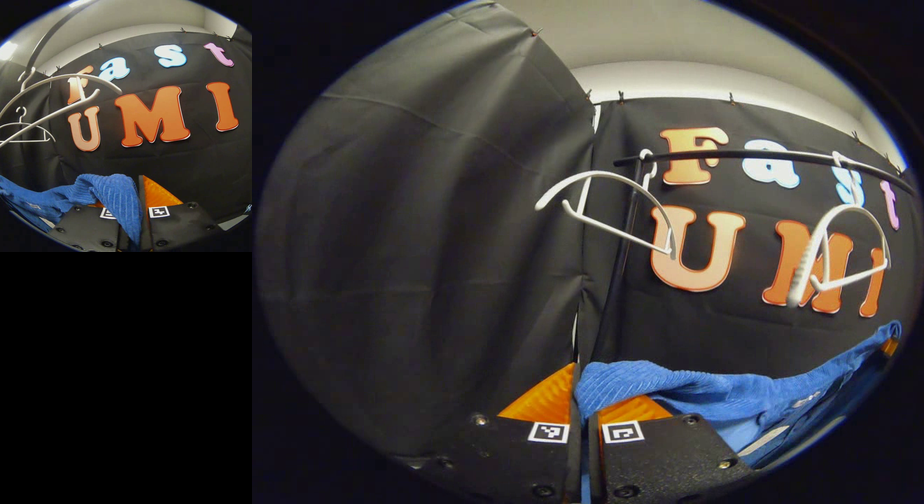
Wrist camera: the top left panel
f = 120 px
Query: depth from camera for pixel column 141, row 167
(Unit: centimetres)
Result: 53.5 centimetres
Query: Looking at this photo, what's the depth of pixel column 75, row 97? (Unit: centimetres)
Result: 77.0 centimetres
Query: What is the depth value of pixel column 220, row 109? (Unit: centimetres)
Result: 39.6 centimetres
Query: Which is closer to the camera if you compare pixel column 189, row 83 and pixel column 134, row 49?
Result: Pixel column 189, row 83
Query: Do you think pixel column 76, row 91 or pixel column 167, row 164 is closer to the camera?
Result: Pixel column 167, row 164
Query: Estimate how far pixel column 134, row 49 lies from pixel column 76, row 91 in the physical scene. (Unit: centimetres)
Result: 56.3 centimetres
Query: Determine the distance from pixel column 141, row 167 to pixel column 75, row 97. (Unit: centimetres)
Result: 71.7 centimetres
